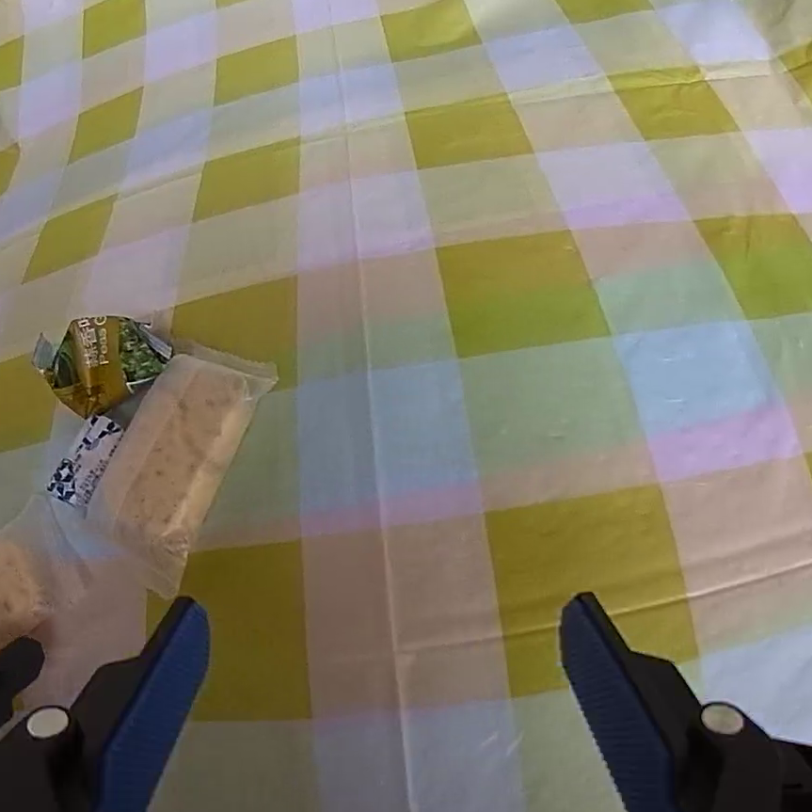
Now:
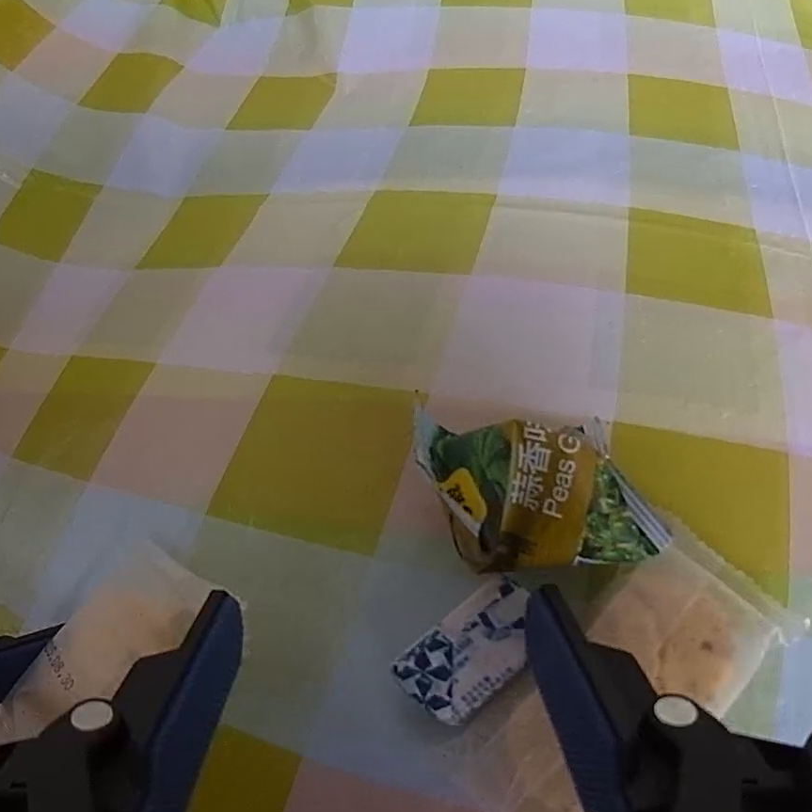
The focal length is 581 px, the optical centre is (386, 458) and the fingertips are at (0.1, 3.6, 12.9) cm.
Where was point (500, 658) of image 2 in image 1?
[96, 458]
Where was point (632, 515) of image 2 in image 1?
[148, 345]
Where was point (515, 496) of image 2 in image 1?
[88, 363]
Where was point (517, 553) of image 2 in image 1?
[98, 396]
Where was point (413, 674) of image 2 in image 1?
[54, 485]
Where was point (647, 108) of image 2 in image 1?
[229, 79]
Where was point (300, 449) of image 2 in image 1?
[9, 399]
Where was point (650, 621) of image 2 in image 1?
[170, 400]
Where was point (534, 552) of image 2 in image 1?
[104, 390]
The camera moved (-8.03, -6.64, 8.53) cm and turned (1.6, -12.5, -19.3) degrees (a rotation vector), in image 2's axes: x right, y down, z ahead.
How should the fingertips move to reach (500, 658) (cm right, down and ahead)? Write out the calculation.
Match in image 1: (96, 458)
Lens distortion: too large to triangulate
Depth ≈ 12.1 cm
Right of the camera ≈ 2.5 cm
Down from the camera ≈ 4.4 cm
Offset = (right, down, depth) - fingertips = (2.5, 4.4, 12.1) - (0.1, 3.6, 12.9) = (2.4, 0.8, -0.8) cm
If I closed now, would that point be between the fingertips? maybe
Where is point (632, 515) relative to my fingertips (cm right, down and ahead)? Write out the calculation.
Match in image 1: (148, 345)
Lens distortion: too large to triangulate
Depth ≈ 12.0 cm
Right of the camera ≈ 5.4 cm
Down from the camera ≈ 1.3 cm
Offset = (right, down, depth) - fingertips = (5.4, 1.3, 12.0) - (0.1, 3.6, 12.9) = (5.3, -2.3, -0.9) cm
If I closed now, would that point be between the fingertips? no
